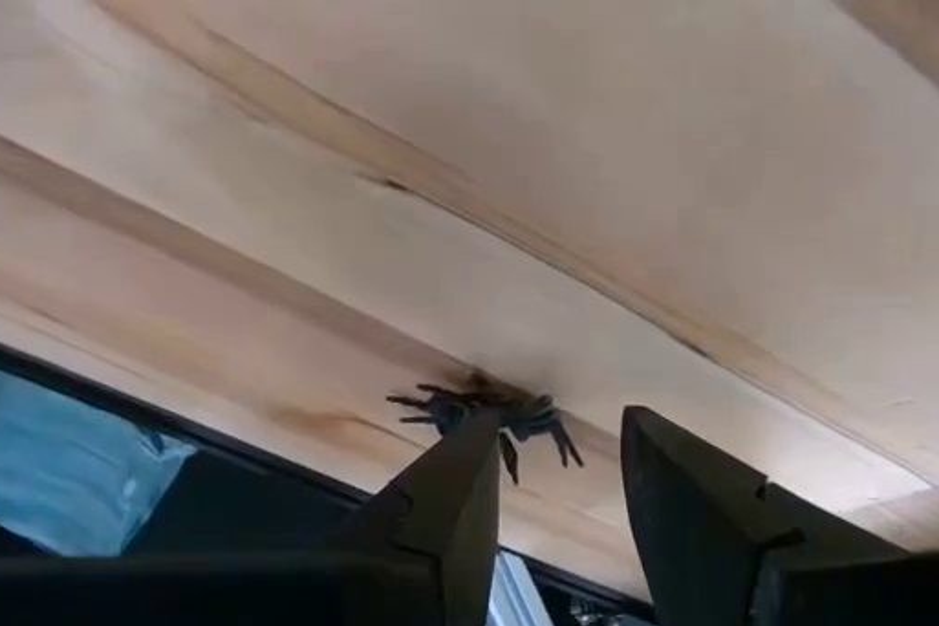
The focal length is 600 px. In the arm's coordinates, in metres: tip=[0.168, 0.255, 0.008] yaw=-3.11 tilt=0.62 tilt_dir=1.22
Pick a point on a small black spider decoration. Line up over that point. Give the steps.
Small black spider decoration: at (531, 420)
Going straight down, the gripper lands at: (584, 375)
Error right in the picture ≈ -0.009 m
Error up in the picture ≈ -0.018 m
Picture right, in the arm's axes = (cos(yaw), sin(yaw)) = (cos(-3.11), sin(-3.11)) = (-1.000, -0.032)
Picture up, in the arm's axes = (-sin(yaw), cos(yaw)) = (0.032, -1.000)
Move = error right * picture right + error up * picture up = -0.009 * (-1.000, -0.032) + (-0.018) * (0.032, -1.000) = (0.008, 0.018) m
Target = tip + move = (0.168, 0.255) + (0.008, 0.018) = (0.176, 0.273) m
Distance to move = sqrt(0.008^2 + 0.018^2) = 0.01970 m
Already lined up (within 0.02 m)? 0.01970 < 0.02, so yes
